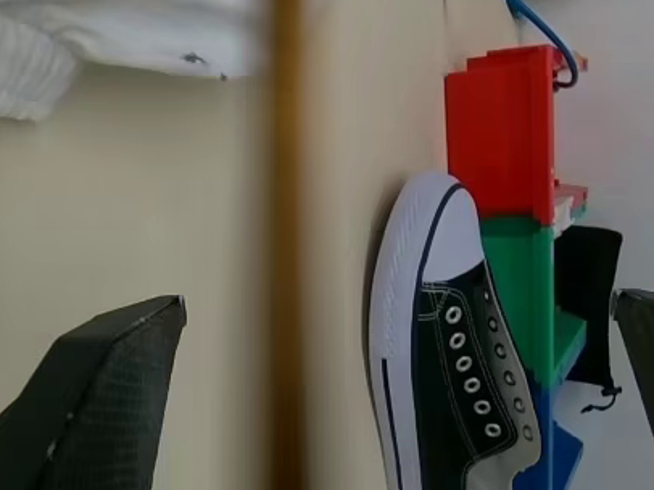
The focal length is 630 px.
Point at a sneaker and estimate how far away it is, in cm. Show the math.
Position in the image: (458, 424)
Edge pixels: (372, 390), (522, 369)
Size in pixels = √((522 − 372)² + (390 − 369)²) = 151 px
Physical size ≈ 9.5 cm
Distance from the camera = focal length × physical size ÷ size in pixels = 630 × 9.5 ÷ 151 = 39.6 cm
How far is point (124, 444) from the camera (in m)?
0.076
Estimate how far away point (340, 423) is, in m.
0.347
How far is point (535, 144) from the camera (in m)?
0.420
